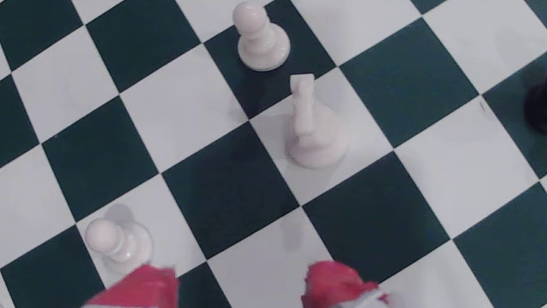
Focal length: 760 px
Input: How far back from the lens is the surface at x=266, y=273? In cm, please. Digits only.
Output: 24.3
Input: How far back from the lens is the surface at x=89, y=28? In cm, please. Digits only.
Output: 27.8
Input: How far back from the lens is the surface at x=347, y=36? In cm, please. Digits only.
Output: 25.9
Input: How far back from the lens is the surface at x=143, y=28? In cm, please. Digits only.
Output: 27.3
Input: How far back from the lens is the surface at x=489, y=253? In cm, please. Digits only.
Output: 23.3
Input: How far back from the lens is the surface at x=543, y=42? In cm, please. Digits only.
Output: 24.7
